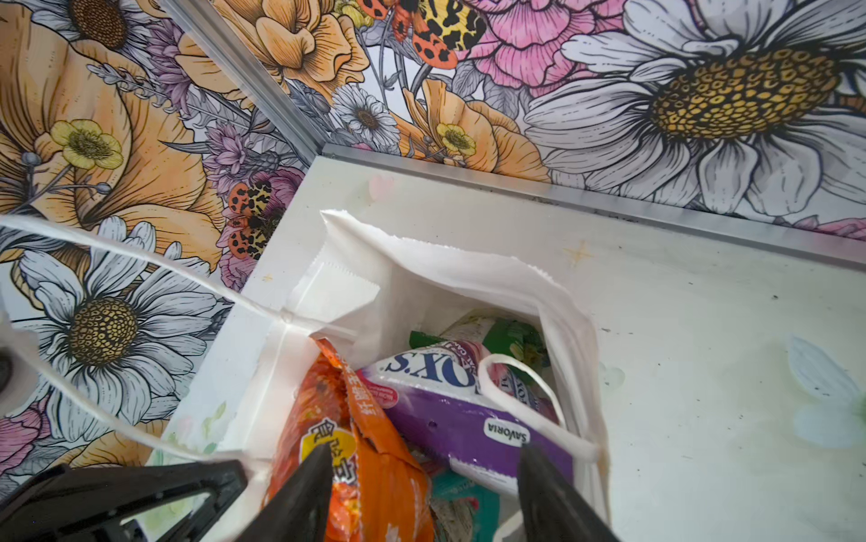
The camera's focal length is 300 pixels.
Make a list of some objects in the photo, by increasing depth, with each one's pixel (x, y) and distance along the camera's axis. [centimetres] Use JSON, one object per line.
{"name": "orange snack bag", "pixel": [380, 492], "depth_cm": 12.4}
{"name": "purple snack package", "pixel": [431, 395], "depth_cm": 16.6}

